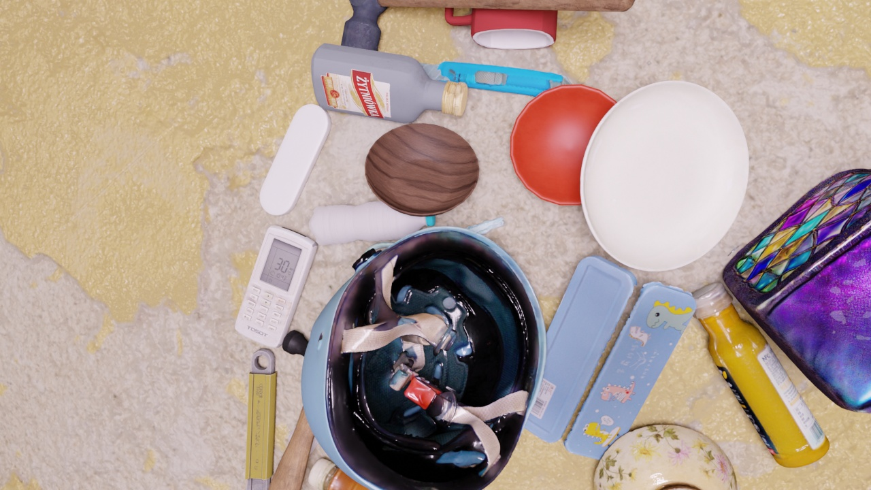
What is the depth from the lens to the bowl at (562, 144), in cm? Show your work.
Edges: (581, 84), (541, 199)
Physical size across the line of sight ≈ 12.6 cm
Size in pixels = √((581 − 541)² + (199 − 84)²) = 122 px
Focal length ≈ 620 px
Distance = focal length × physical size / size in pixels = 620 × 12.6 / 122 = 64.0 cm
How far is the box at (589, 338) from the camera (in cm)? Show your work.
Edges: (652, 282), (573, 453)
Physical size across the line of sight ≈ 19.2 cm
Size in pixels = √((652 − 573)² + (453 − 282)²) = 188 px
Distance = focal length × physical size / size in pixels = 620 × 19.2 / 188 = 63.3 cm
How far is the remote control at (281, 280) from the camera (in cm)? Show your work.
Edges: (294, 231), (255, 342)
Physical size across the line of sight ≈ 13.6 cm
Size in pixels = √((294 − 255)² + (342 − 231)²) = 118 px
Distance = focal length × physical size / size in pixels = 620 × 13.6 / 118 = 71.5 cm
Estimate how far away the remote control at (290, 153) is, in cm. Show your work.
Edges: (319, 106), (269, 214)
Physical size across the line of sight ≈ 13.7 cm
Size in pixels = √((319 − 269)² + (214 − 106)²) = 119 px
Distance = focal length × physical size / size in pixels = 620 × 13.7 / 119 = 71.4 cm
